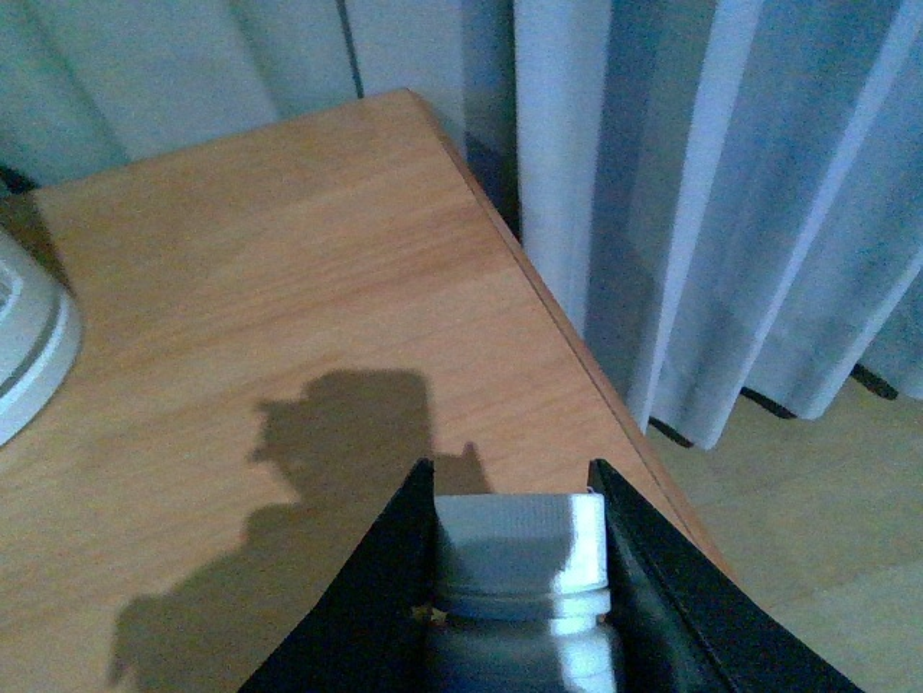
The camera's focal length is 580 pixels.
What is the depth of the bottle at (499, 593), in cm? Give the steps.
True size ≈ 2.4 cm
Edge pixels: (436, 593), (607, 593)
Size in the image = 607 - 436 = 171 px
Distance = focal length * true size / size in the image = 580 * 2.4 / 171 = 8.1 cm
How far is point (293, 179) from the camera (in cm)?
35.3
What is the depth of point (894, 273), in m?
0.540
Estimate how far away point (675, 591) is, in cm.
6.9
